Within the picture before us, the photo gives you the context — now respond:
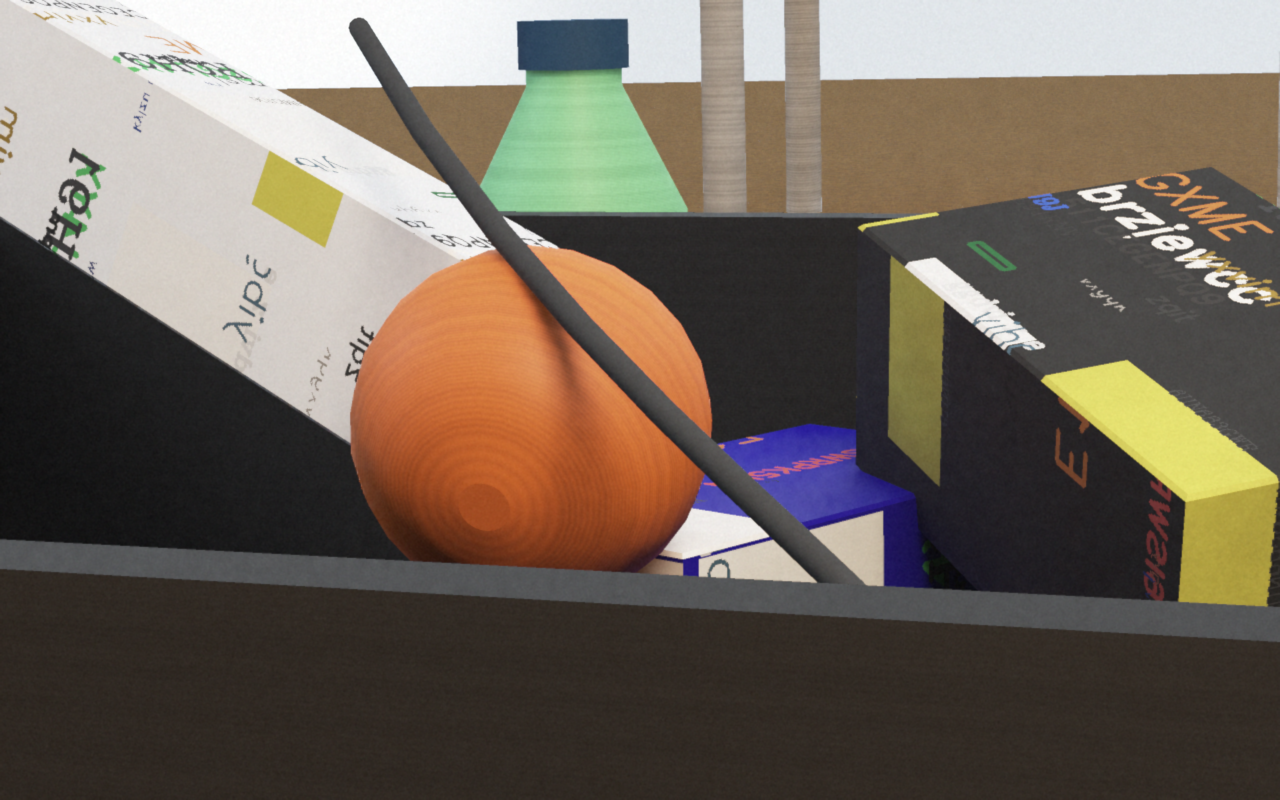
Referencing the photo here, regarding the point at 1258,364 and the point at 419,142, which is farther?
the point at 419,142

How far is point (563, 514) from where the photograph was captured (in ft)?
1.342

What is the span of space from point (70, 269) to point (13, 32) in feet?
0.513

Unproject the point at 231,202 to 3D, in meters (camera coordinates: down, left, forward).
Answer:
(-0.039, 0.081, 0.505)

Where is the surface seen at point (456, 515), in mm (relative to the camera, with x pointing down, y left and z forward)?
(19, 30, 412)

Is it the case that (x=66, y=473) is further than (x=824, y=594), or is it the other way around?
(x=66, y=473)

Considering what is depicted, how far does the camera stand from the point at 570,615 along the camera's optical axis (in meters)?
0.234

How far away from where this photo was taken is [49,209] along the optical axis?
53.5cm

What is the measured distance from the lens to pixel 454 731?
0.786 ft

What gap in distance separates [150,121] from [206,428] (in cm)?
17.9

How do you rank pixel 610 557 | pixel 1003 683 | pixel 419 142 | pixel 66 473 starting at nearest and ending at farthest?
pixel 1003 683 < pixel 610 557 < pixel 419 142 < pixel 66 473

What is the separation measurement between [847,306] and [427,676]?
392 millimetres

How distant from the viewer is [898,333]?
1.580ft

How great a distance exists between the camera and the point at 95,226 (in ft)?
1.730

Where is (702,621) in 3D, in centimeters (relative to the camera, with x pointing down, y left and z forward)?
(2.0, -0.6, 23.0)

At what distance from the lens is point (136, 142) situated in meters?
0.520

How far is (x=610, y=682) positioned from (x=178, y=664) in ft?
0.147

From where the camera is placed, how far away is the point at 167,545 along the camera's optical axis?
69.3 cm

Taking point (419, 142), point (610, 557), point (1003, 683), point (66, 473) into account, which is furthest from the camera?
point (66, 473)

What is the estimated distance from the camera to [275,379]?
1.640ft

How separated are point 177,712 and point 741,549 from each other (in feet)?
0.695

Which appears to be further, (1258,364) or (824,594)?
(1258,364)

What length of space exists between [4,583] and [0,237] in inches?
18.09
